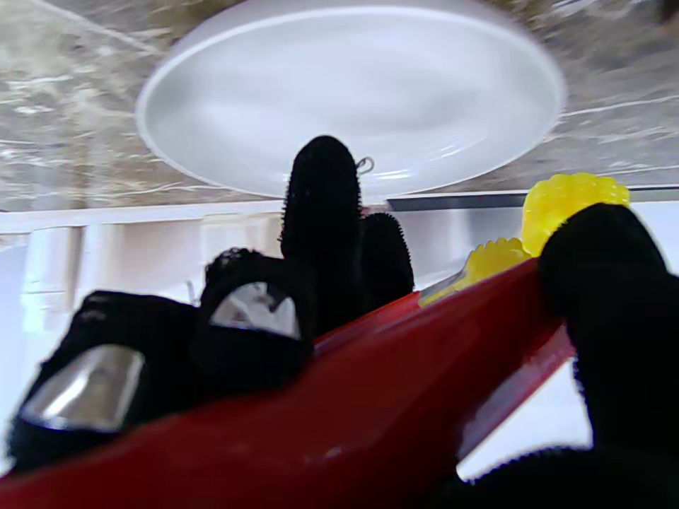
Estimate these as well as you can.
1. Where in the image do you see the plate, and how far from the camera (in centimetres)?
(349,91), 24 centimeters
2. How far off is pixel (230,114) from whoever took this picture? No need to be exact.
26 centimeters
